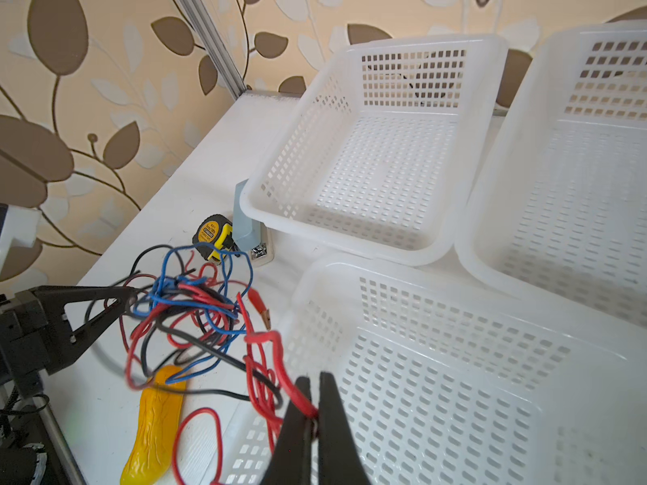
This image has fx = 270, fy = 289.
3D dist the spot at pixel (3, 334) to the spot at pixel (568, 119) - 64.0 cm.
depth reading for the spot at pixel (351, 378) - 30.9 cm.
the spot at pixel (568, 119) distance to camera - 38.3 cm.
depth at the spot at pixel (592, 28) - 32.7 cm.
the spot at pixel (482, 66) observed depth - 39.4 cm.
farther one between the spot at pixel (3, 334) and the spot at pixel (41, 235) - The spot at pixel (41, 235).
straight-line distance the spot at pixel (351, 378) to the spot at pixel (482, 66) - 43.5 cm.
estimated depth of the spot at pixel (356, 356) - 32.0 cm.
